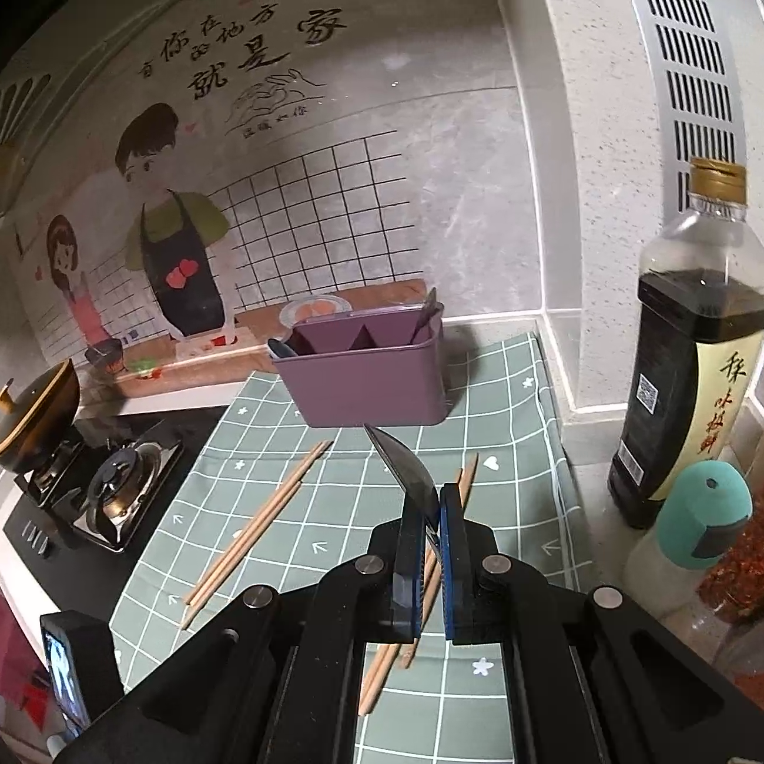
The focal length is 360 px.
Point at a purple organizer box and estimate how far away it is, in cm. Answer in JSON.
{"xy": [391, 383], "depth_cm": 36.8}
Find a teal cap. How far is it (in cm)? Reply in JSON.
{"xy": [707, 508], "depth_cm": 13.6}
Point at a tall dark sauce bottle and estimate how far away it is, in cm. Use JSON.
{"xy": [707, 285], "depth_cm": 13.3}
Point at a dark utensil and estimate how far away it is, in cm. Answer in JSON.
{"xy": [429, 306], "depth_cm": 36.9}
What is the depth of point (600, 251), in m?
0.212
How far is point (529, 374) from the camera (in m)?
0.397
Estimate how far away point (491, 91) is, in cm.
28.5
